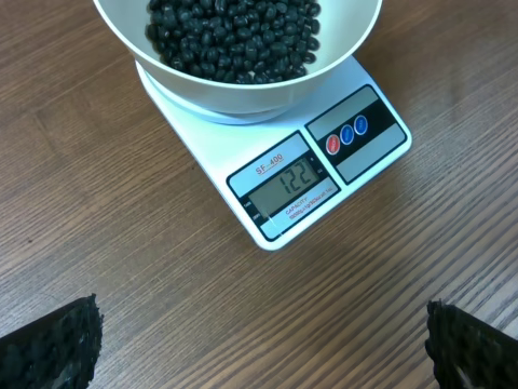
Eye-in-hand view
Quick question, how long is the display at pixel column 298, row 177? Use centimeters. Tell me briefly.
That's around 5.0 centimeters.
Test: the display at pixel column 298, row 177 width greater than 0.8 centimeters?
yes
distance from the white bowl at pixel column 349, row 16 to the scale at pixel column 288, row 158? Use centimeters. Tell me briefly.
It's about 10.2 centimeters.
